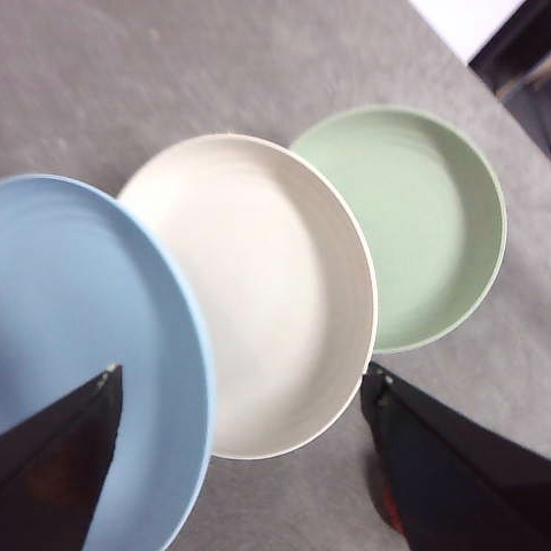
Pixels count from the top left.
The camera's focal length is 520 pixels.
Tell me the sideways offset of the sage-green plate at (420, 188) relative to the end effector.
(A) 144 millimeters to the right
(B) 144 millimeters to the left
A

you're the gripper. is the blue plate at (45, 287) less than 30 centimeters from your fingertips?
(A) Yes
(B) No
A

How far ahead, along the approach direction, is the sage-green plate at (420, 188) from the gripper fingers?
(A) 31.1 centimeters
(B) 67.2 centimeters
A

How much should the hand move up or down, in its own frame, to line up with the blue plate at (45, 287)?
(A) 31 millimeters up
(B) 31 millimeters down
B

